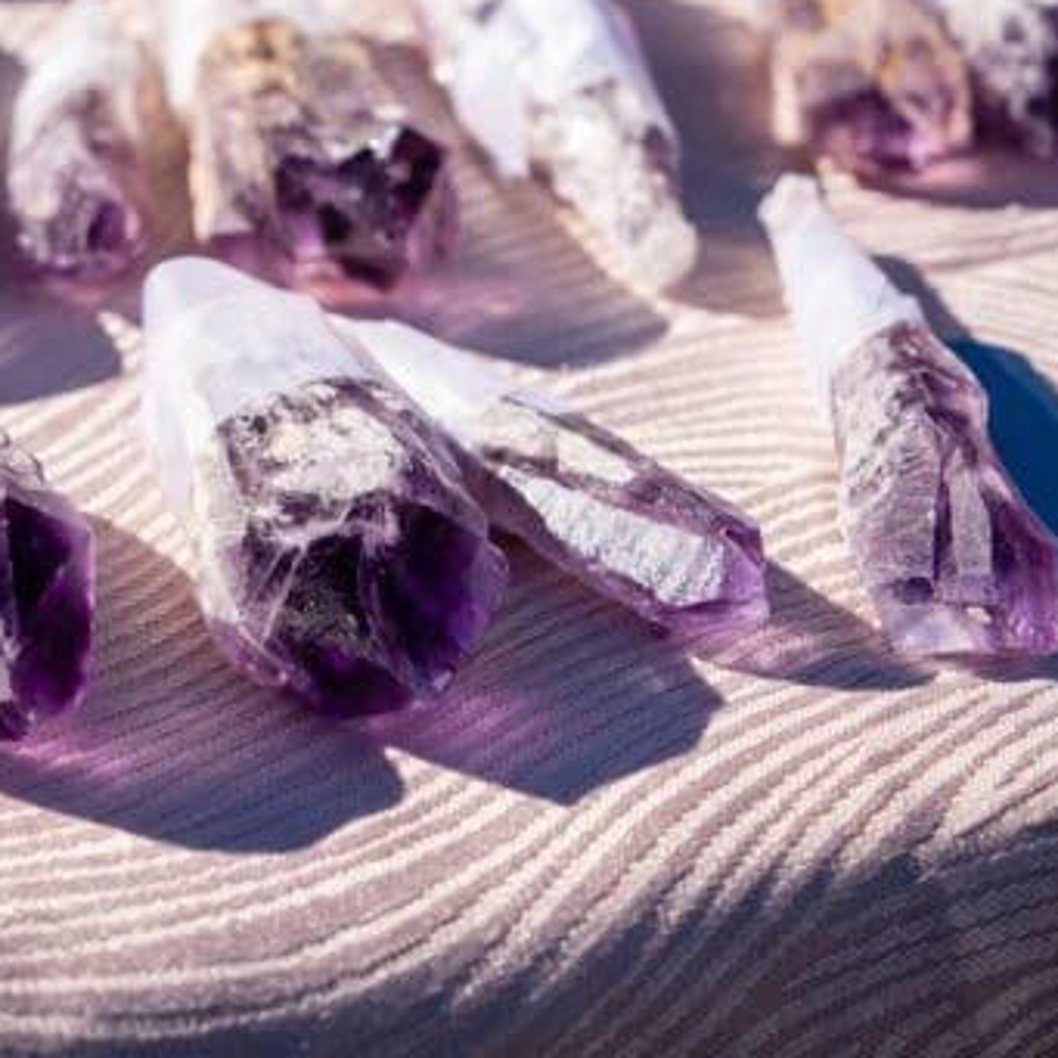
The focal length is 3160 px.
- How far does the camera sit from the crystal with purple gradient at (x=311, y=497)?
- 12.9 inches.
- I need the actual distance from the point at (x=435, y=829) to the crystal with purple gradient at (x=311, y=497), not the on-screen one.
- 1.4 inches.
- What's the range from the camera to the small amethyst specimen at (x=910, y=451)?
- 13.7 inches.
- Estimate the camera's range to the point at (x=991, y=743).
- 13.1 inches.
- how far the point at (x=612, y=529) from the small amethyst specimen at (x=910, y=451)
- 1.4 inches.
